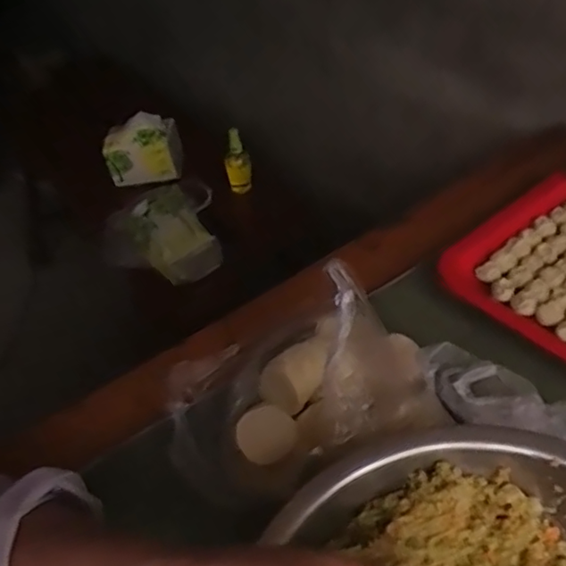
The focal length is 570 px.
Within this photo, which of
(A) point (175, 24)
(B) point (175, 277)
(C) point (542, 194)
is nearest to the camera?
(C) point (542, 194)

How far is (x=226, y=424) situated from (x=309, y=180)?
916 mm

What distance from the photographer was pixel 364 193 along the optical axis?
1.370m

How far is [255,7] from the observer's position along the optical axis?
31.45 inches

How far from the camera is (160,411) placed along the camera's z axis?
469mm

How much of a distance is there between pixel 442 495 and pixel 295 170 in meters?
0.980

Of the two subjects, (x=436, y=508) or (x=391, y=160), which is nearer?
(x=436, y=508)

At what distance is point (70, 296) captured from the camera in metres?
1.683

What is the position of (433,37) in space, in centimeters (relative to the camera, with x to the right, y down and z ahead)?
(29.3, -47.9, 111.7)

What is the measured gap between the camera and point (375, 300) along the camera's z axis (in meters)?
0.567

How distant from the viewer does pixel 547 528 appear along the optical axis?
0.360 meters

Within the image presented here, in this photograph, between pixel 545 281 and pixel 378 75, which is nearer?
pixel 545 281

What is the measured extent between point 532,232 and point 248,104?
2.010ft

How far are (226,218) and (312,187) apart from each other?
0.208 meters

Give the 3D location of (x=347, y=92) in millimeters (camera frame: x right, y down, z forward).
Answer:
(128, -376, 1131)

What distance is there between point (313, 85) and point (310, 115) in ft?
0.254

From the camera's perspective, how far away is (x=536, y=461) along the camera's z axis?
0.351 meters

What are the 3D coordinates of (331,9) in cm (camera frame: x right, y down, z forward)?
(7.9, -44.6, 93.3)

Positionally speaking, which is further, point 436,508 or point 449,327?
point 449,327

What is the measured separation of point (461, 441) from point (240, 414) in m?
0.169

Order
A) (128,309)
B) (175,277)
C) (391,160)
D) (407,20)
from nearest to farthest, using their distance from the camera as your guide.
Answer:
(175,277) < (407,20) < (391,160) < (128,309)

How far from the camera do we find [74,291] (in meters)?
1.667

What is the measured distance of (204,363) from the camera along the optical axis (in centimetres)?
49.1
